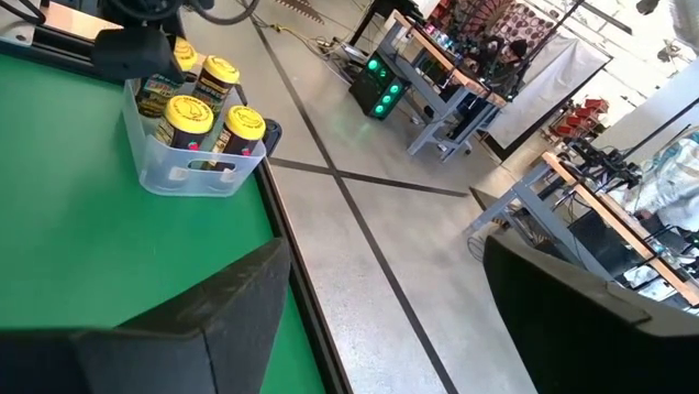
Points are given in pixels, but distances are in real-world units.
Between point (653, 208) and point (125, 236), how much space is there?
325.9cm

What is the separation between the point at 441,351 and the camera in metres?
1.768

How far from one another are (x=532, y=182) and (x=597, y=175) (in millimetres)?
439

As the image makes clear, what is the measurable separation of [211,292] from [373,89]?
11.442ft

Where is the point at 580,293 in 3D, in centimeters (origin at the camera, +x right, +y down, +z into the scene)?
(4.5, 1.9, 6.9)

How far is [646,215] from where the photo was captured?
8.371 ft

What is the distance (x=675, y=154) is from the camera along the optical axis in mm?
2610

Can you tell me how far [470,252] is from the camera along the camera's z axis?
2698 mm

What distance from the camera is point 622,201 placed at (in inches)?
105.69

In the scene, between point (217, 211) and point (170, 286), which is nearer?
point (170, 286)

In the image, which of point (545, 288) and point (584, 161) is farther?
point (584, 161)

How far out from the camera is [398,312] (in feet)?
5.877

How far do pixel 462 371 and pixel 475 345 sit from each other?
0.822 feet

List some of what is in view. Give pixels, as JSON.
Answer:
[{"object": "small clear bin", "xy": [186, 170]}]

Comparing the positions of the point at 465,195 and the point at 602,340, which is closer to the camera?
the point at 602,340

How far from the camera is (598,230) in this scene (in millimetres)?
2512

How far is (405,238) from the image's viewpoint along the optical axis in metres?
2.292

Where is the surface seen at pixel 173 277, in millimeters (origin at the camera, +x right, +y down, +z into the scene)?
(-182, 83, 364)
